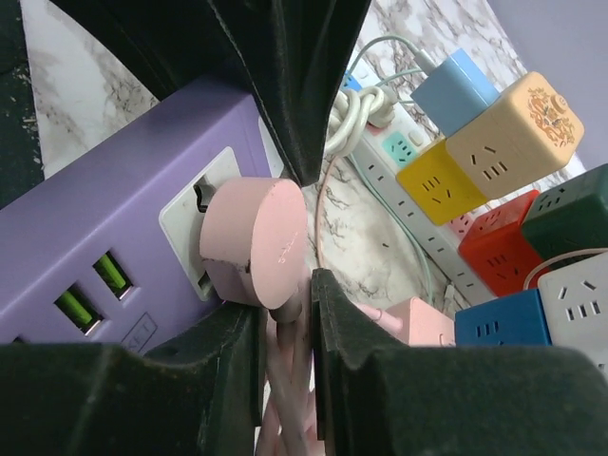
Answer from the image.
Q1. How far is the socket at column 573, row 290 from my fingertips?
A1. ~18.9 centimeters

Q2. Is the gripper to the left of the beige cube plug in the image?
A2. yes

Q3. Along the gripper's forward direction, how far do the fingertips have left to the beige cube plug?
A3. ~10.8 centimeters

